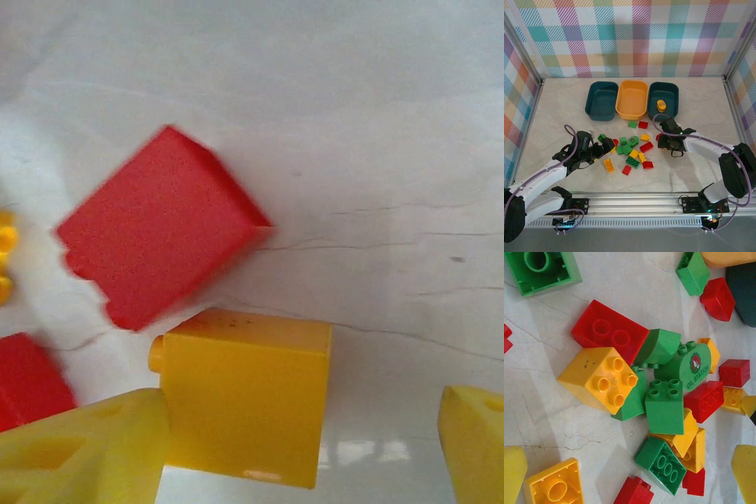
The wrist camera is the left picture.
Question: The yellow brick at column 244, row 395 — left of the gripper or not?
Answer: Yes.

